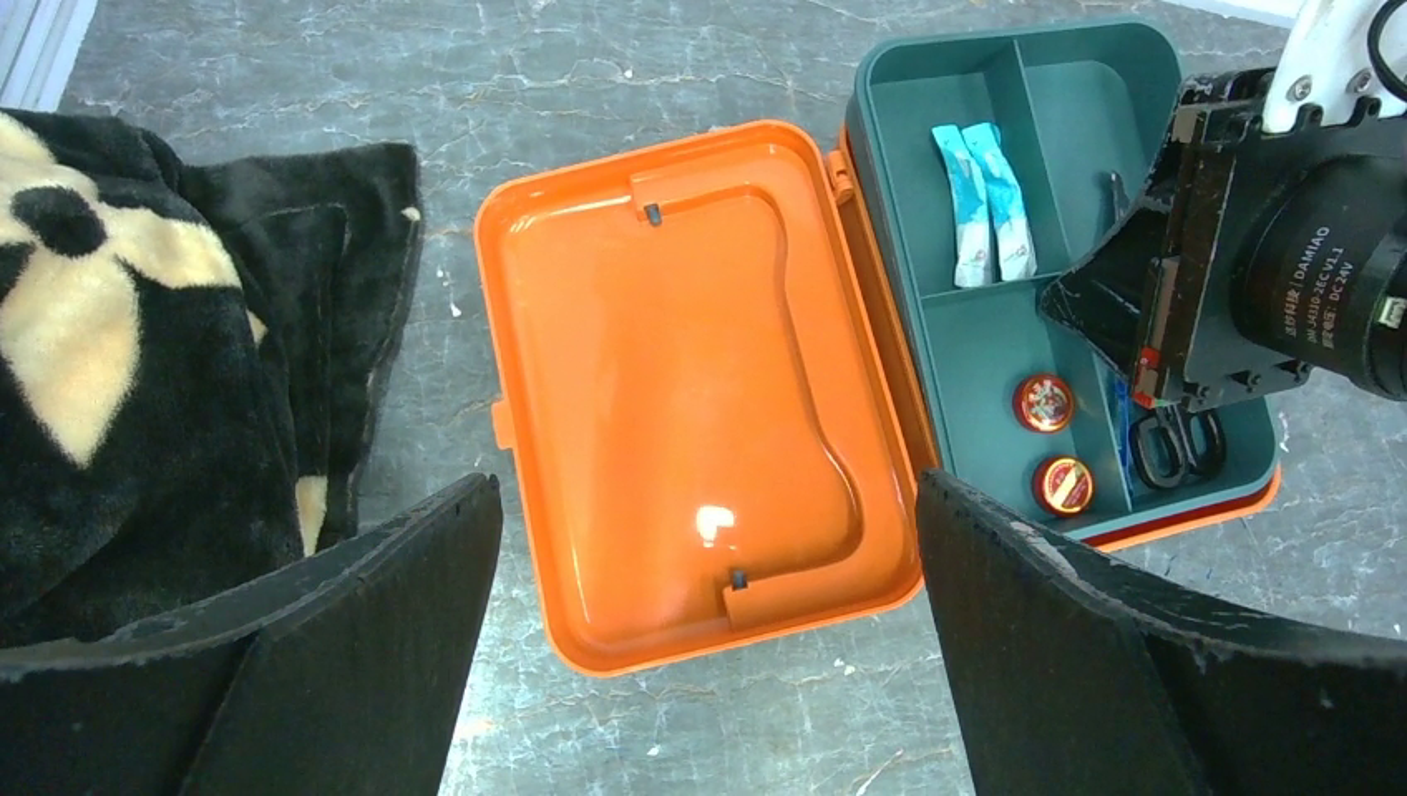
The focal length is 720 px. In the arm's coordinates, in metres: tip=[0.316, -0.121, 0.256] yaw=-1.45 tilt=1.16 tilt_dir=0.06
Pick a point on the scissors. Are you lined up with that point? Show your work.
Scissors: pixel (1180, 440)
Where the gripper would land if lowered vertically: (650, 547)
Offset right in the image: about 0.229 m
Offset up in the image: about 0.045 m
Image right, in the arm's axes = (cos(yaw), sin(yaw)) = (cos(-1.45), sin(-1.45)) = (0.121, -0.993)
Image up, in the arm's axes = (-sin(yaw), cos(yaw)) = (0.993, 0.121)
Move = offset right * image right + offset up * image up = 0.229 * (0.121, -0.993) + 0.045 * (0.993, 0.121) = (0.072, -0.222) m
Target = tip + move = (0.316, -0.121) + (0.072, -0.222) = (0.388, -0.343) m
Distance to move = sqrt(0.072^2 + (-0.222)^2) = 0.233 m
Lined up (within 0.02 m)? 0.233 >= 0.02, so no
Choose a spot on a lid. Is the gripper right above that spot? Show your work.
Lid: pixel (696, 423)
Where the gripper would land if lowered vertically: (650, 547)
Offset right in the image: about 0.019 m
Offset up in the image: about 0.054 m
Image right, in the arm's axes = (cos(yaw), sin(yaw)) = (cos(-1.45), sin(-1.45)) = (0.121, -0.993)
Image up, in the arm's axes = (-sin(yaw), cos(yaw)) = (0.993, 0.121)
Move = offset right * image right + offset up * image up = 0.019 * (0.121, -0.993) + 0.054 * (0.993, 0.121) = (0.056, -0.012) m
Target = tip + move = (0.316, -0.121) + (0.056, -0.012) = (0.372, -0.133) m
Distance to move = sqrt(0.056^2 + (-0.012)^2) = 0.057 m
Lined up (within 0.02 m)? 0.057 >= 0.02, so no
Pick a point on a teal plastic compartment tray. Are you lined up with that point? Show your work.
Teal plastic compartment tray: pixel (1072, 83)
Where the gripper would land if lowered vertically: (650, 547)
Offset right in the image: about 0.192 m
Offset up in the image: about 0.213 m
Image right, in the arm's axes = (cos(yaw), sin(yaw)) = (cos(-1.45), sin(-1.45)) = (0.121, -0.993)
Image up, in the arm's axes = (-sin(yaw), cos(yaw)) = (0.993, 0.121)
Move = offset right * image right + offset up * image up = 0.192 * (0.121, -0.993) + 0.213 * (0.993, 0.121) = (0.235, -0.165) m
Target = tip + move = (0.316, -0.121) + (0.235, -0.165) = (0.551, -0.286) m
Distance to move = sqrt(0.235^2 + (-0.165)^2) = 0.287 m
Lined up (within 0.02 m)? 0.287 >= 0.02, so no
